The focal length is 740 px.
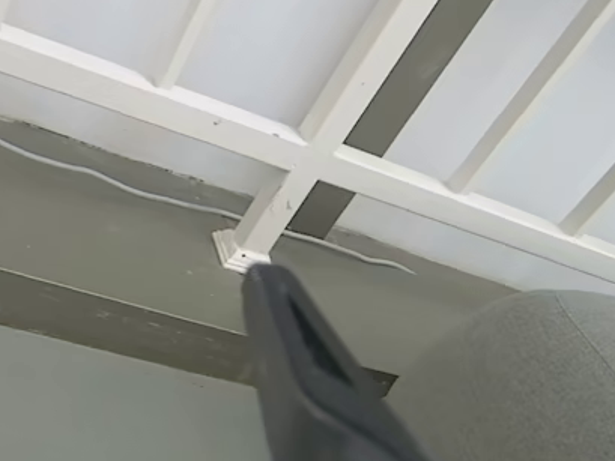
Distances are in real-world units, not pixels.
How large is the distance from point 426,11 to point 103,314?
0.46m

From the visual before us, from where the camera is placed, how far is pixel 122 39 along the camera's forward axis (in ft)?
3.24

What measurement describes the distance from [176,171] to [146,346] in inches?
15.77

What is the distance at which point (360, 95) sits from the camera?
0.86 m

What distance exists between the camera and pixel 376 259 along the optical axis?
1190 millimetres

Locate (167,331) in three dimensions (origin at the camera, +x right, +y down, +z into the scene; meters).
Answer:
(-0.148, 0.110, 0.804)

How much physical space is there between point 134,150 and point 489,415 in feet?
2.09

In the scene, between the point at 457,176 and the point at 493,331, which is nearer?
the point at 493,331

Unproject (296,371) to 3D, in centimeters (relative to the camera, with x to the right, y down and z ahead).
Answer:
(-0.1, 1.7, 9.1)

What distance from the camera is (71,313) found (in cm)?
74.8

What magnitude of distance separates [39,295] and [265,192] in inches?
12.48

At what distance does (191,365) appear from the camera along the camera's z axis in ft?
2.76

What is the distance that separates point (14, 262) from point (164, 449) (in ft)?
0.81

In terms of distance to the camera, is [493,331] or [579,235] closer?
[493,331]

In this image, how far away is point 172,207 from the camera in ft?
3.20

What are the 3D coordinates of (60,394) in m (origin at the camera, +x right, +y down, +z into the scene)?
(-0.241, 0.166, 0.710)

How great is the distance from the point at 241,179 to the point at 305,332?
1.10 metres

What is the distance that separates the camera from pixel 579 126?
1159 mm

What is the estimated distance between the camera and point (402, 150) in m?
1.16

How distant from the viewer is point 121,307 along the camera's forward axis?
2.511 feet
